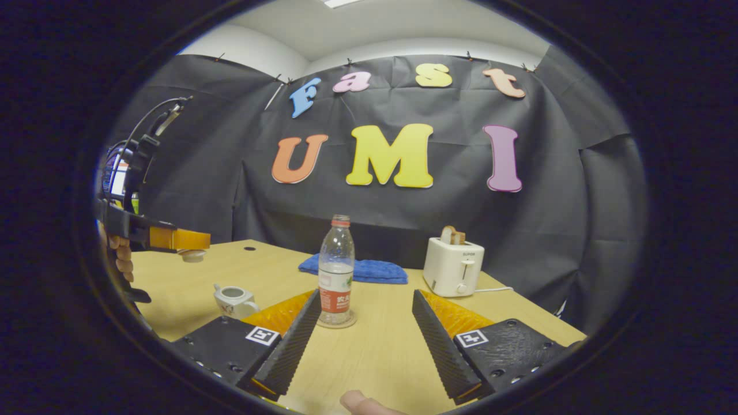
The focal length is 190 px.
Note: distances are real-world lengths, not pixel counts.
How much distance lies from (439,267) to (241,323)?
1.605ft

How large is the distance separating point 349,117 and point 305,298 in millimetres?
949

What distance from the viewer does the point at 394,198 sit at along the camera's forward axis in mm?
709

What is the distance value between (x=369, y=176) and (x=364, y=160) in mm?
88

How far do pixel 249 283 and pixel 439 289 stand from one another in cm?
51.6

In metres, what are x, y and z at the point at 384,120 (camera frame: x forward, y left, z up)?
(0.754, -0.065, 0.475)

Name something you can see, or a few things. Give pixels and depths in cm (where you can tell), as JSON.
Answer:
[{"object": "small white teapot", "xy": [233, 300], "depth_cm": 19.4}, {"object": "clear water bottle", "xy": [337, 270]}, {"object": "round coaster", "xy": [345, 324], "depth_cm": 28.2}, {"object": "white toaster", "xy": [453, 266], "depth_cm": 42.2}, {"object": "teapot lid", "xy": [193, 255]}]

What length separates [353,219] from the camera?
0.757m

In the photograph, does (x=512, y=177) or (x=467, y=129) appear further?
(x=467, y=129)

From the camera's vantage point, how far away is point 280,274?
1.662 feet

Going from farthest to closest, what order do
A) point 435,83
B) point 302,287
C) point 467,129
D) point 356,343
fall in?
1. point 435,83
2. point 467,129
3. point 302,287
4. point 356,343

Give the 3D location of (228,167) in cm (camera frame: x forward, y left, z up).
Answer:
(94.3, 95.6, 34.2)

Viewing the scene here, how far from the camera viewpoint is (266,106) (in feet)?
3.623

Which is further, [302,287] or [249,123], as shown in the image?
[249,123]

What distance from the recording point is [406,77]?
755mm

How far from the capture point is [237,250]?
65.2 centimetres

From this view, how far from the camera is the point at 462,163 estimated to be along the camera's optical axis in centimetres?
61.6

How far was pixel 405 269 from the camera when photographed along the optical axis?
700mm
